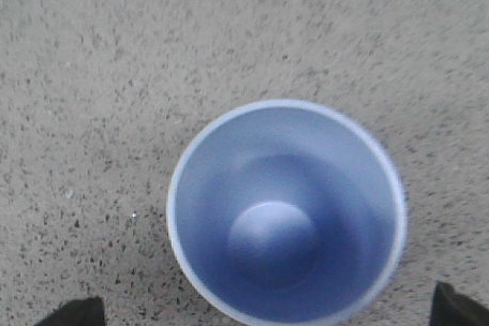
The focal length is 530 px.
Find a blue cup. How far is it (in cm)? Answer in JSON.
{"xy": [287, 221], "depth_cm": 27.9}
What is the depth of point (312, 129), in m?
0.193
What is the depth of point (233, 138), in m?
0.194
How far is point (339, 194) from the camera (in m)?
0.226
